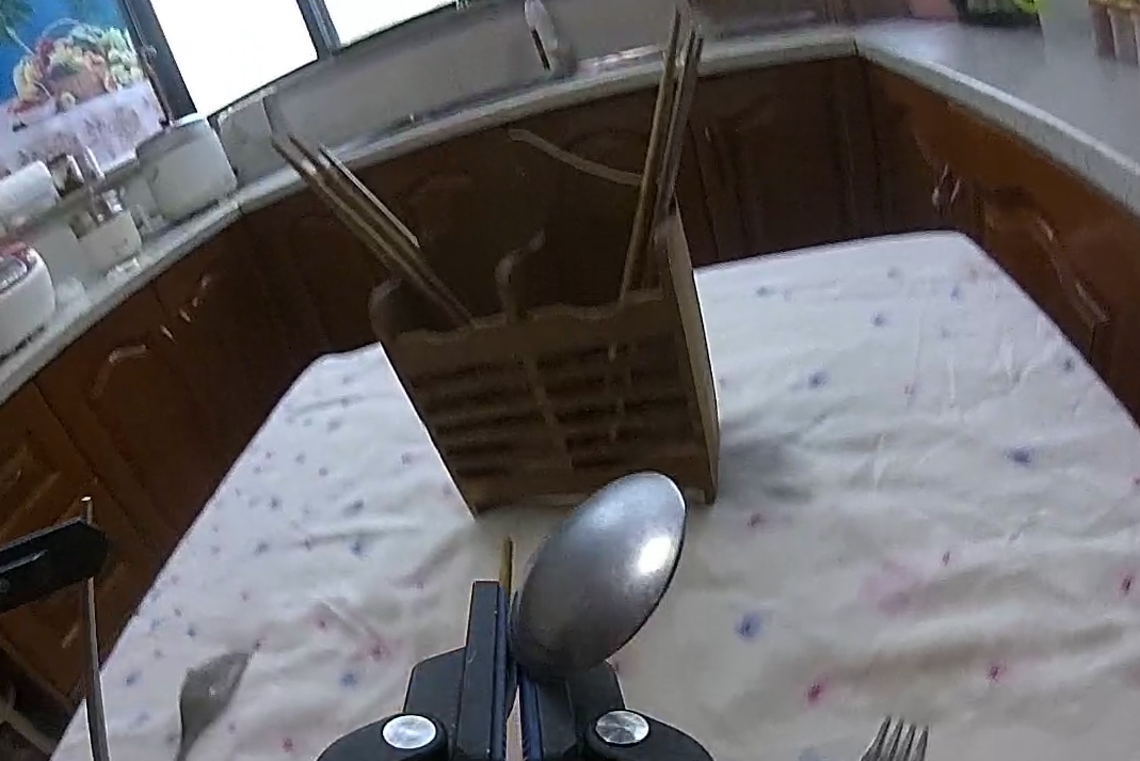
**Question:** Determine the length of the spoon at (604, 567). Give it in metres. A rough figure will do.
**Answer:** The true length of the spoon at (604, 567), not its pixel size, is 0.04m.

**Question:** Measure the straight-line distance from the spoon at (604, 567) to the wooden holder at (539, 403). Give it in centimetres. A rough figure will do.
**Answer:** The spoon at (604, 567) and the wooden holder at (539, 403) are 20cm apart.

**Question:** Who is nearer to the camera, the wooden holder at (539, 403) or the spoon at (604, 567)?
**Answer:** Depth-wise, of the wooden holder at (539, 403) and the spoon at (604, 567), the nearer is the spoon.

